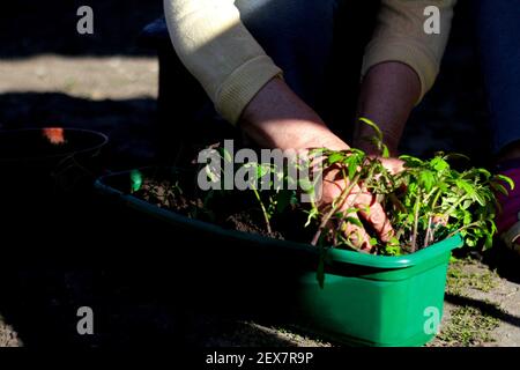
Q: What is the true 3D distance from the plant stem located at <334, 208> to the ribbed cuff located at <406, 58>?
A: about 0.34 m
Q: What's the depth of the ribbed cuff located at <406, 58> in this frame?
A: about 1.65 m
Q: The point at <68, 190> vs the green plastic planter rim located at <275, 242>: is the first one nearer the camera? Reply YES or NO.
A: NO
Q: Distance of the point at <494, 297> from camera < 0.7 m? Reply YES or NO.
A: NO
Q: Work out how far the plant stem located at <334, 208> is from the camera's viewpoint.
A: about 1.41 m
